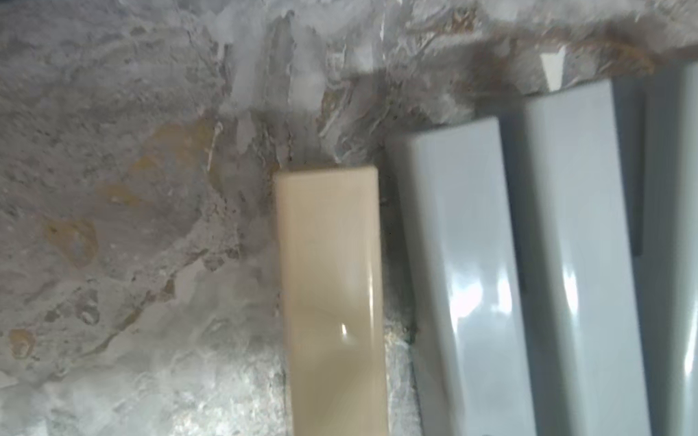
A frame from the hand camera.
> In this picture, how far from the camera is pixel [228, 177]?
Approximately 14.3 cm
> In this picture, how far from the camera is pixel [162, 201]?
Approximately 14.0 cm
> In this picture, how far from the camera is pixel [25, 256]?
Approximately 13.3 cm
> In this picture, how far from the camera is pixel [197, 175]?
Approximately 14.1 cm
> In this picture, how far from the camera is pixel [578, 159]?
Approximately 12.7 cm
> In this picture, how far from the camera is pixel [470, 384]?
Approximately 12.9 cm
